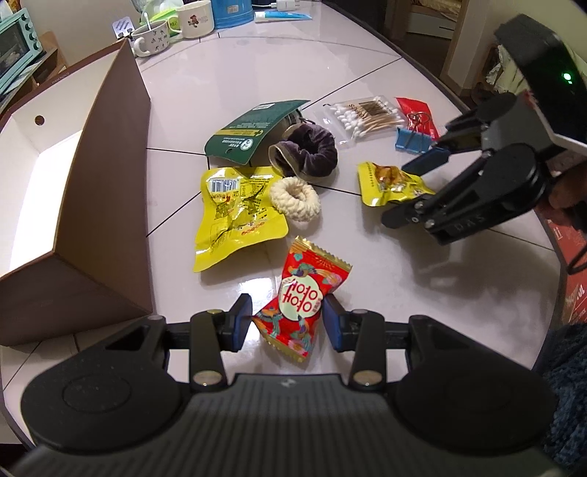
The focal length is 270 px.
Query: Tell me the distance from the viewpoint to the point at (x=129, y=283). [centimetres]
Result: around 17.3cm
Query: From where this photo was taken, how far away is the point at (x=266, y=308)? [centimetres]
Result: around 15.2cm
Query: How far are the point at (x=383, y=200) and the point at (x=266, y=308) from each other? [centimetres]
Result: around 12.4cm
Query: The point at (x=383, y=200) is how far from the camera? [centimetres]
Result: around 20.6cm
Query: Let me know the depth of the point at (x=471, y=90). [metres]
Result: around 1.572m
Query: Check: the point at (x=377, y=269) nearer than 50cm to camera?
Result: yes
